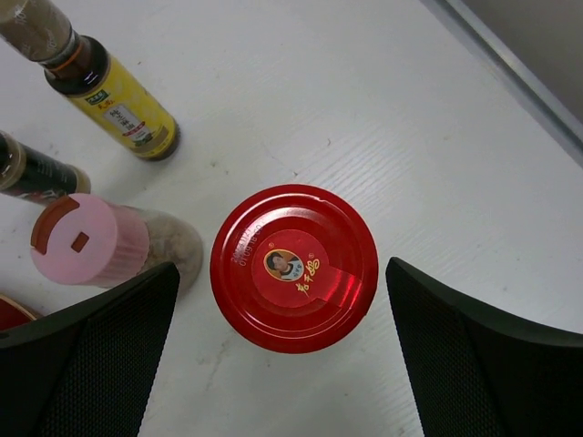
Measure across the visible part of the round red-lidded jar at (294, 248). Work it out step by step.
Actual size ≈ 6.2 cm
Edge pixels: (294, 185), (294, 352)
Apparent size = 352 - 185 = 167 px
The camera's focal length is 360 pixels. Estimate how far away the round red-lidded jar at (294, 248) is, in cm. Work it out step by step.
Depth = focal length · actual size / apparent size = 360 · 6.2 / 167 = 13.4 cm
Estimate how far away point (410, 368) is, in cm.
12.3
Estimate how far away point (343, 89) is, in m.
0.298
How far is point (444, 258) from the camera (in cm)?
26.6
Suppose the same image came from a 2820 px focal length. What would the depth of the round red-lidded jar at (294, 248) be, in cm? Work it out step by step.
Depth = focal length · actual size / apparent size = 2820 · 6.2 / 167 = 104.7 cm
